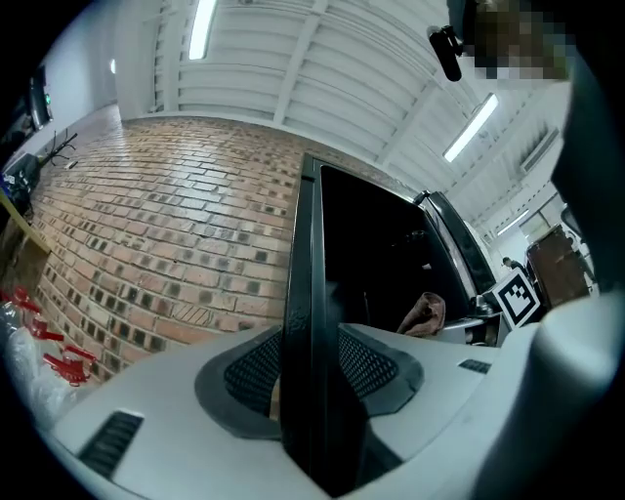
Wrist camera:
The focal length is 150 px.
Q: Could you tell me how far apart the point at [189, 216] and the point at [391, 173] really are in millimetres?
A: 2239 mm.
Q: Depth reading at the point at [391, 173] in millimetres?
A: 1782 mm.
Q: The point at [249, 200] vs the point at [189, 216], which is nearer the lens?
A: The point at [189, 216].
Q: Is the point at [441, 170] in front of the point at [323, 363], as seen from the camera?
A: No.
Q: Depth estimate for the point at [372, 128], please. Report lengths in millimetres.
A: 1470 mm.
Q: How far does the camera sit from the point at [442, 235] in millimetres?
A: 293 mm.
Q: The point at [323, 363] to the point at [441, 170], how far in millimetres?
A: 2971 mm.
